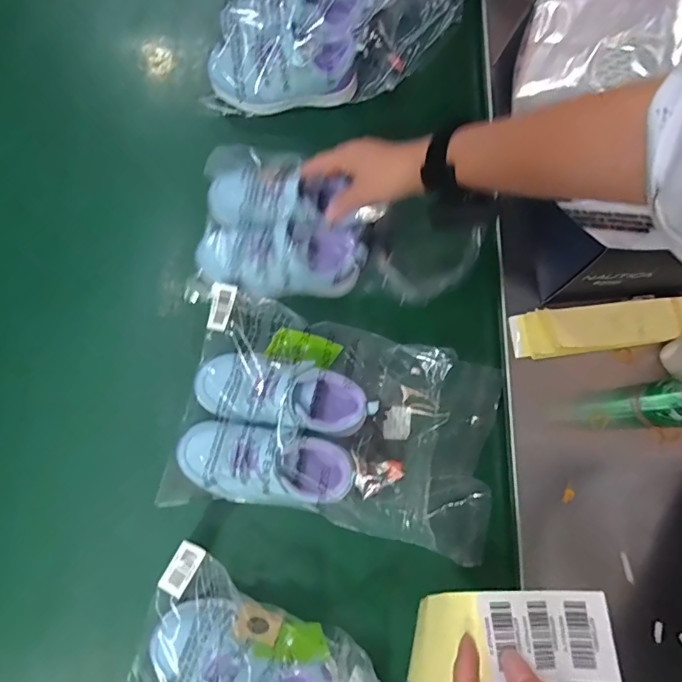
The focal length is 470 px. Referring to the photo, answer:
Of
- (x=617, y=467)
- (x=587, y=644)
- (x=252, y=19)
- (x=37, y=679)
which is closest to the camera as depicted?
(x=587, y=644)

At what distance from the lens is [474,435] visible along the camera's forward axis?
53.9 cm

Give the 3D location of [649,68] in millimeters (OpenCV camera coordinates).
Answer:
(364, -321, 557)

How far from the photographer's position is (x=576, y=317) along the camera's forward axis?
551 mm

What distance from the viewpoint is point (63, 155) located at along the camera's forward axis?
22.05 inches

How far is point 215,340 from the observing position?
1.736 ft

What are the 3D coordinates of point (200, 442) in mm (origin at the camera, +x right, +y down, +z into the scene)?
(-146, 106, 491)

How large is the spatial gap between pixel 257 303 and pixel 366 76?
12.95 inches

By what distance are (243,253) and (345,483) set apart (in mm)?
275

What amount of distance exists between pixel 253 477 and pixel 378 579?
186 mm

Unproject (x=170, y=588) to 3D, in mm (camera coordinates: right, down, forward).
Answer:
(-166, 242, 461)

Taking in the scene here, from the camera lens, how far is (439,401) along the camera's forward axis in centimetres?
54.4

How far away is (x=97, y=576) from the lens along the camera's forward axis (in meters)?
0.51

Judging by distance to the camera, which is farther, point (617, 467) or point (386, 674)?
point (617, 467)

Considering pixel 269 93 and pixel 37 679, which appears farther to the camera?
pixel 269 93

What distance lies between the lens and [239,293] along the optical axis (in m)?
0.53

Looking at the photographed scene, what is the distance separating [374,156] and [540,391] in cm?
47.7

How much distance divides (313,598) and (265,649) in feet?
0.25

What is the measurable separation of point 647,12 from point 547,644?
2.097ft

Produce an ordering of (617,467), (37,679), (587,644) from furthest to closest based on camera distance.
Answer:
(617,467) > (37,679) > (587,644)

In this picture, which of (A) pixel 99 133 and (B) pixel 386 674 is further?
(A) pixel 99 133

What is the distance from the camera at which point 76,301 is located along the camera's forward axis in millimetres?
558

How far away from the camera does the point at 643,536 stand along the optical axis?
23.30 inches
